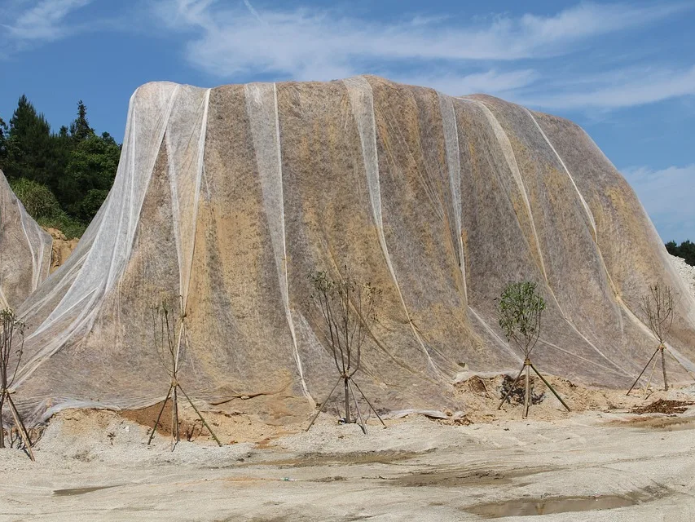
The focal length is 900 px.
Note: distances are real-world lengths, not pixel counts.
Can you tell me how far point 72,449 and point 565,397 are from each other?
9681 mm

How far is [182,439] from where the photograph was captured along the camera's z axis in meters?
15.6

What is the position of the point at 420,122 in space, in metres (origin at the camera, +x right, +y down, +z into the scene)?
(1.82, -3.43, 22.30)

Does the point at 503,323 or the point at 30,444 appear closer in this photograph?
the point at 30,444

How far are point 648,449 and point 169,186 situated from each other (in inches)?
449

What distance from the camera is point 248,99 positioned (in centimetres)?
2065

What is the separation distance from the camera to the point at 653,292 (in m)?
24.4

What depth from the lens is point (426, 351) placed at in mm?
19408

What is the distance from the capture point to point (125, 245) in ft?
63.0

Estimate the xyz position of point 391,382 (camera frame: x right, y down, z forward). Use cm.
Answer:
(90, 248, 1836)

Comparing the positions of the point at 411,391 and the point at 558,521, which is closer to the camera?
the point at 558,521

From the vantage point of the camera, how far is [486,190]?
23.0 m

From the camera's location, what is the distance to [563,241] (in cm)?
2406

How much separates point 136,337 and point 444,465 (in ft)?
24.1

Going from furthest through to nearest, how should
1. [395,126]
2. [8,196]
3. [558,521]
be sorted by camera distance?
[8,196] → [395,126] → [558,521]

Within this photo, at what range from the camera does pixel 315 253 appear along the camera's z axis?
19866 mm

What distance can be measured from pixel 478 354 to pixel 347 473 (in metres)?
7.47

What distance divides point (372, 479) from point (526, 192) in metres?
13.2

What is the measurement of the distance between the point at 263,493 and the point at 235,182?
9673 millimetres

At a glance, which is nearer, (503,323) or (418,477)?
(418,477)

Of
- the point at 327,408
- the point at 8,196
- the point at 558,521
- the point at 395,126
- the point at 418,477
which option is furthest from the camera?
the point at 8,196

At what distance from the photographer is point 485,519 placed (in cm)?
993

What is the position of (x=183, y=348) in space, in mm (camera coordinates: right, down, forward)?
(-3305, 1767, 18038)
